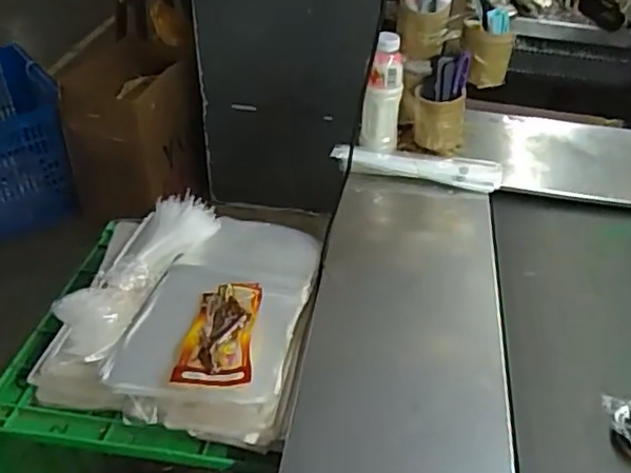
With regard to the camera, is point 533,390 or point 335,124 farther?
point 335,124

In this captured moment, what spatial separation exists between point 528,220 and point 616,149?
257 millimetres

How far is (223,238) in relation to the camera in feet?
3.13

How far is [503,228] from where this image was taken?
3.062 ft

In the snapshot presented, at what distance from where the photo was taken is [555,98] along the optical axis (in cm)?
173.0

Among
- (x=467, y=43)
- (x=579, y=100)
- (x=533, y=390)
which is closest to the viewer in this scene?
(x=533, y=390)

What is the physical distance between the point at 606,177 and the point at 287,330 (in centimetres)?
61.9

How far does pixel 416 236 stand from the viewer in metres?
1.01

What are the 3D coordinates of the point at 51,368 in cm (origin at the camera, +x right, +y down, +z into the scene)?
(-31.5, 15.5, 80.7)

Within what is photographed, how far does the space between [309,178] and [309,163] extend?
0.05 meters

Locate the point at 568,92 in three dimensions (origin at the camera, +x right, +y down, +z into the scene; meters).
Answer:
(0.740, -0.421, 1.715)

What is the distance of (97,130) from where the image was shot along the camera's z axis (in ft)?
5.98

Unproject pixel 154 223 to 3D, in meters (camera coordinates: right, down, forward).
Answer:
(-0.243, -0.022, 0.977)

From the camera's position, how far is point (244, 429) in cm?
74.6

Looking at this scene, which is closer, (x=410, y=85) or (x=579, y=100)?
(x=410, y=85)

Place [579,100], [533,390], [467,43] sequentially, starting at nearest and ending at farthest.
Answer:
[533,390] → [467,43] → [579,100]

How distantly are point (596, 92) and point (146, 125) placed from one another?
130.4 centimetres

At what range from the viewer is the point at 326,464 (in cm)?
72.0

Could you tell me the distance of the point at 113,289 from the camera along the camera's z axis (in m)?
0.85

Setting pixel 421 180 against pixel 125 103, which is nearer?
pixel 421 180

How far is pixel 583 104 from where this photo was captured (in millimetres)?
1710

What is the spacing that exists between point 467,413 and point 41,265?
1.58m

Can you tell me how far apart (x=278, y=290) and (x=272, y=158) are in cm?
116.1
